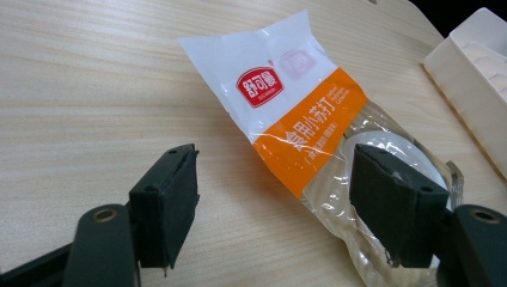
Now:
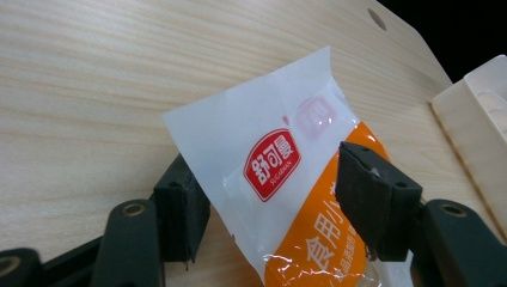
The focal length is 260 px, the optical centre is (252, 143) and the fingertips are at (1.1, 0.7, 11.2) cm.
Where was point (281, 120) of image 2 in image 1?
[267, 62]
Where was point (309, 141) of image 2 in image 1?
[291, 79]
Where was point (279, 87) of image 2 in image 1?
[264, 40]
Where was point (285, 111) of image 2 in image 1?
[270, 57]
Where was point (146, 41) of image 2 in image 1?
[161, 16]
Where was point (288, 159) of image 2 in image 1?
[273, 87]
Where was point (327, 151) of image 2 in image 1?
[307, 86]
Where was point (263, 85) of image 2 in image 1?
[251, 37]
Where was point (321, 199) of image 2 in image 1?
[301, 114]
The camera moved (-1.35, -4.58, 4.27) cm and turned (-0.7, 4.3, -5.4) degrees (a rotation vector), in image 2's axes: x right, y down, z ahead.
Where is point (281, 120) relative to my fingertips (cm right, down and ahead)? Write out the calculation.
Same point in image 1: (267, 62)
Lens distortion: small
With the camera's turn undone = (267, 62) rotated by (0.7, -4.3, 5.4) degrees = (255, 60)
Disparity in y = 60 - 120 = -60 px
Pixels from centre = 60 - 143 = -83 px
Depth = (focal length * move down - pixels from centre * move ahead) / disparity = (260 * (-4.58) - (-83) * 4.27) / (-60) = (-1190.8 - (-354.41)) / (-60) = -836.39 / (-60) = 13.9 cm
Right of the camera = (x - centre x) * depth / focal length = (281 - 252) * 13.9 / 260 = 1.6 cm
Down from the camera = (y - centre y) * depth / focal length = (120 - 143) * 13.9 / 260 = -1.2 cm
Offset = (right, down, depth) - fingertips = (1.6, -1.2, 13.9) - (1.1, 0.7, 11.2) = (0.5, -1.9, 2.7) cm
If I closed now, would that point be between the fingertips? no
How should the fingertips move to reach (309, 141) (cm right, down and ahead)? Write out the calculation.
Same point in image 1: (291, 79)
Lens distortion: small
With the camera's turn undone = (291, 79) rotated by (0.7, -4.3, 5.4) degrees = (277, 79)
Disparity in y = 79 - 141 = -62 px
Pixels from centre = 79 - 143 = -64 px
Depth = (focal length * move down - pixels from centre * move ahead) / disparity = (260 * (-4.58) - (-64) * 4.27) / (-62) = (-1190.8 - (-273.28)) / (-62) = -917.52 / (-62) = 14.8 cm
Right of the camera = (x - centre x) * depth / focal length = (309 - 252) * 14.8 / 260 = 3.2 cm
Down from the camera = (y - centre y) * depth / focal length = (141 - 143) * 14.8 / 260 = -0.1 cm
Offset = (right, down, depth) - fingertips = (3.2, -0.1, 14.8) - (1.1, 0.7, 11.2) = (2.1, -0.8, 3.6) cm
If I closed now, would that point be between the fingertips? no
